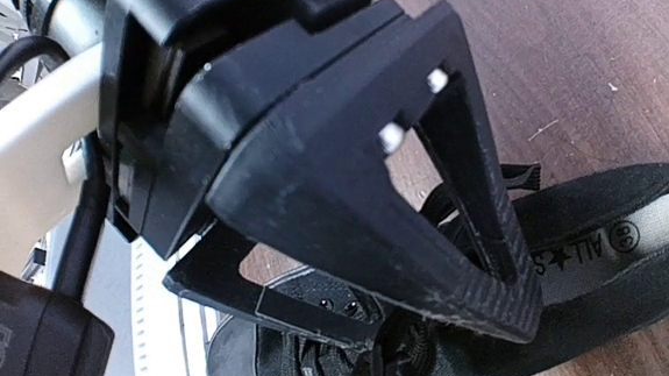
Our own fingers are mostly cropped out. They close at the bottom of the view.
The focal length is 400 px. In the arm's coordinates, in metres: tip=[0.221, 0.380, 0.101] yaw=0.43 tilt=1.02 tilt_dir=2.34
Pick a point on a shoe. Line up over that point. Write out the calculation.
Shoe: at (621, 240)
Going straight down, the gripper lands at: (441, 363)
Offset right in the picture ≈ 0.070 m
Offset up in the picture ≈ 0.037 m
Picture right, in the arm's axes = (cos(yaw), sin(yaw)) = (cos(0.43), sin(0.43)) = (0.909, 0.417)
Picture up, in the arm's axes = (-sin(yaw), cos(yaw)) = (-0.417, 0.909)
Move = offset right × picture right + offset up × picture up = 0.070 × (0.909, 0.417) + 0.037 × (-0.417, 0.909) = (0.048, 0.063) m
Target = tip + move = (0.221, 0.380) + (0.048, 0.063) = (0.269, 0.443) m
Length of the move = √(0.048² + 0.063²) = 0.079 m
Already lined up (within 0.02 m)? 0.079 ≥ 0.02, so no
